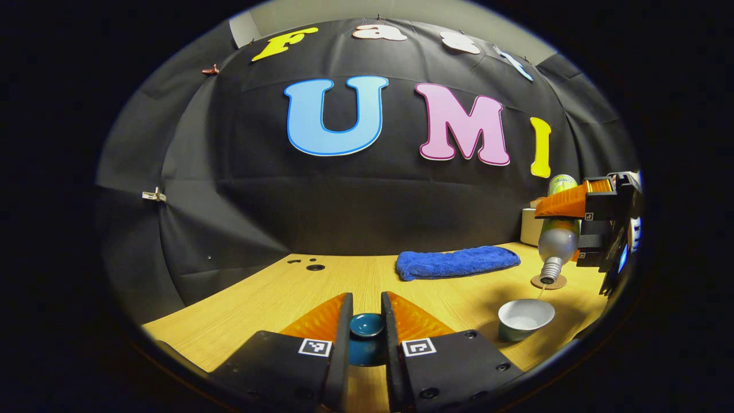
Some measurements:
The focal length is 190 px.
depth reading for the wooden table near 276,299	288 millimetres
the folded blue towel near 457,263 depth (from camera)	434 millimetres
closer: the teal teacup lid near 367,326 or the point at 406,158	the teal teacup lid near 367,326
